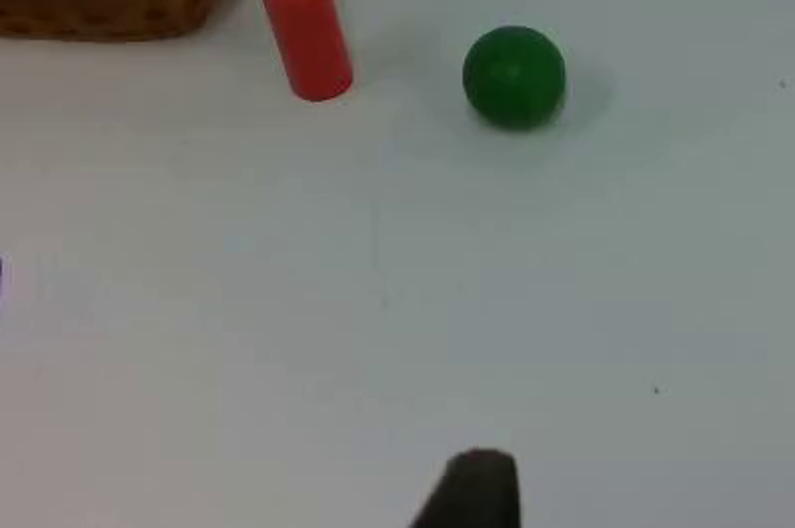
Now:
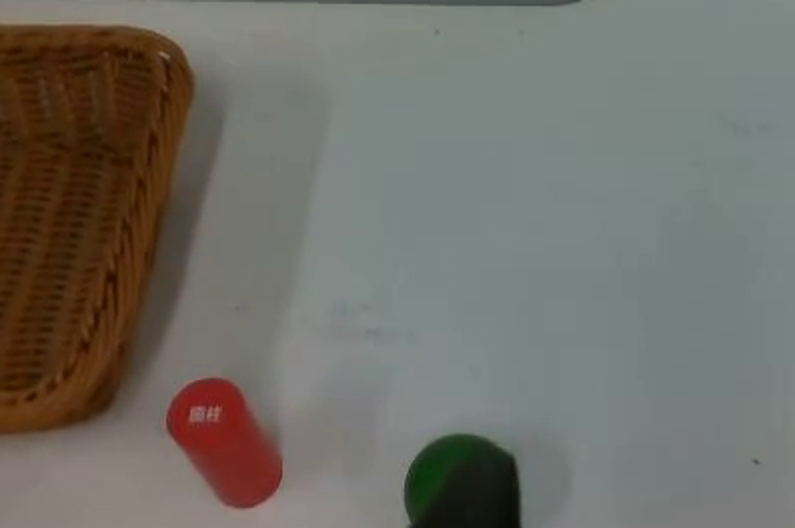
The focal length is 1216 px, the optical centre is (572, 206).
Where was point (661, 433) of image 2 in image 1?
[696, 64]
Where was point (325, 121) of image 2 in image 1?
out of view
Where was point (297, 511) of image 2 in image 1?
[363, 104]
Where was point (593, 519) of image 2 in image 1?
[630, 119]
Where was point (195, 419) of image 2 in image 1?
out of view
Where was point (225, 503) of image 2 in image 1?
[299, 94]
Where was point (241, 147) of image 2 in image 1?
out of view
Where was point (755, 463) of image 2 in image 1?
[781, 86]
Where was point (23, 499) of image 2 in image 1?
[118, 86]
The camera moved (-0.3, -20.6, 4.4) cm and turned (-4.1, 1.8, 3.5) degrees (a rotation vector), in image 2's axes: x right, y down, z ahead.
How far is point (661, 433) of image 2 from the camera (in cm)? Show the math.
Same point in image 1: (696, 64)
Lens distortion: small
Without the rotation = (696, 64) rotated by (4.1, -1.8, -3.5) degrees = (647, -31)
Disparity in y = -31 - 433 = -464 px
Pixels from centre = -31 - 206 = -237 px
Depth = (focal length * move down - pixels from centre * move ahead) / disparity = (1216 * (-20.6) - (-237) * 4.4) / (-464) = (-25049.6 - (-1042.8)) / (-464) = -24006.8 / (-464) = 51.7 cm
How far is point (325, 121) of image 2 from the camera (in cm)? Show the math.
Same point in image 1: out of view, so can't triangulate
Depth by eye ≈ 63.3 cm
